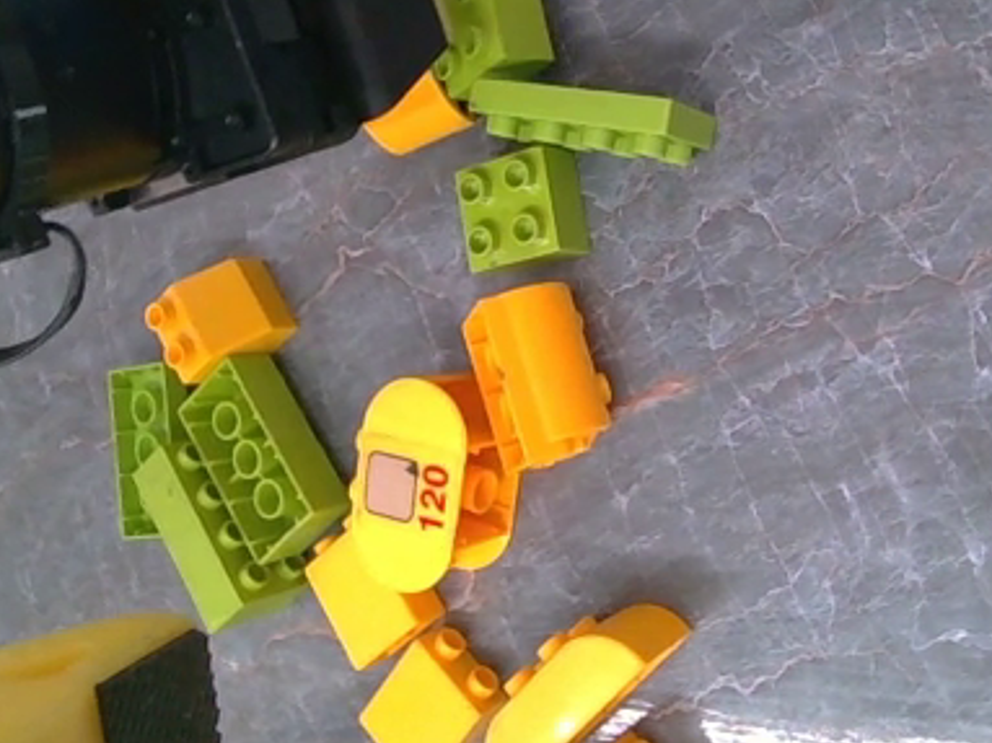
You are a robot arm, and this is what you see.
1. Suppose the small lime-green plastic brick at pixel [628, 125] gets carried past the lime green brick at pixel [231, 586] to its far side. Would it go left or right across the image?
left
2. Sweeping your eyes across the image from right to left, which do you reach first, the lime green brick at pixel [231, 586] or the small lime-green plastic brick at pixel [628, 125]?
the small lime-green plastic brick
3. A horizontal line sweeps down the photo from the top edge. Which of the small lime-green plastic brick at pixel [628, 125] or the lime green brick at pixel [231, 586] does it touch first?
the small lime-green plastic brick
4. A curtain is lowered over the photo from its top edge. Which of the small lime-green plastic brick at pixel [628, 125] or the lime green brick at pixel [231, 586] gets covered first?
the small lime-green plastic brick
